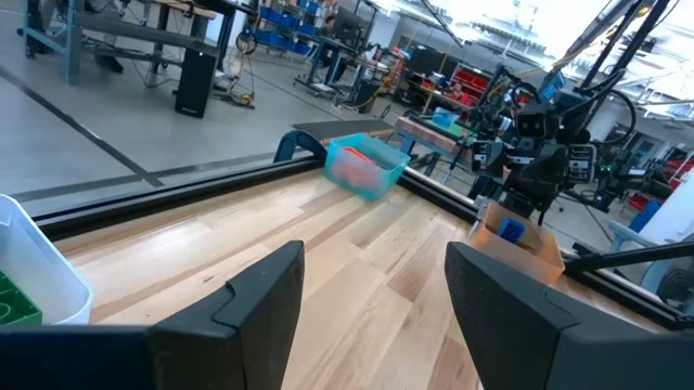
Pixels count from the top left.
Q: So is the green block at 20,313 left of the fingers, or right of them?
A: Hmm, left.
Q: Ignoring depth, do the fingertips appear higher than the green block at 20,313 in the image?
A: Yes.
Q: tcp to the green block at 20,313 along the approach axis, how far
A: Looks like 7.5 cm.
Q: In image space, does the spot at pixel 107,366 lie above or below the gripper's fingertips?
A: The spot at pixel 107,366 appears below the gripper's fingertips in the picture.
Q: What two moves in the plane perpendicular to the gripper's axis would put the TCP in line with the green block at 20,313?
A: Shift 20.7 cm to the left and 8.1 cm down.
